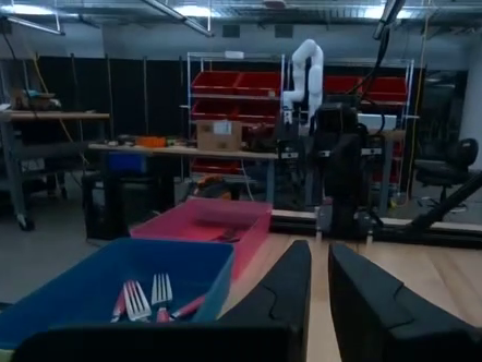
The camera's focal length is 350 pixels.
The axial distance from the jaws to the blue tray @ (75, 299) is 0.265 meters.
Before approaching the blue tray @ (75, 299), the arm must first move 0.280 meters left and 0.206 meters down.
